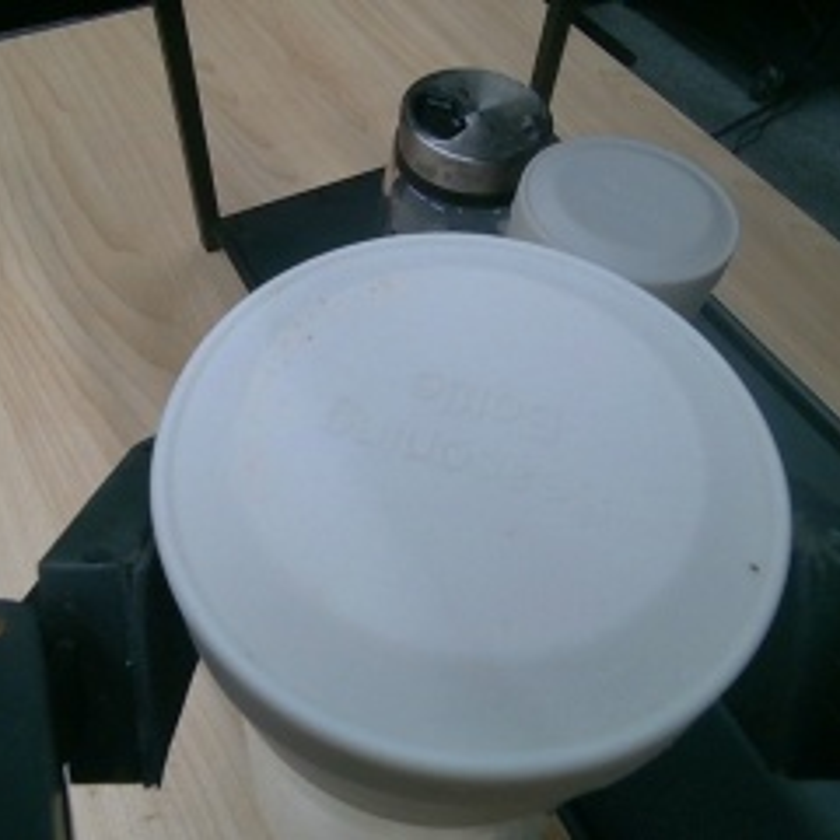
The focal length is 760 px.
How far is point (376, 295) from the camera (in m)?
0.09
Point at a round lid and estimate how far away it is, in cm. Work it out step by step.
Location: (470, 481)
Opposite edges: (155, 519), (785, 519)
Span in the image = 785 - 155 = 630 px
Actual span ~ 5.9 cm
Distance from the camera = focal length * actual span / span in the image = 760 * 5.9 / 630 = 7.1 cm
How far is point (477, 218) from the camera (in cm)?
27.3
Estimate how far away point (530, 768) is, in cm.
5.8
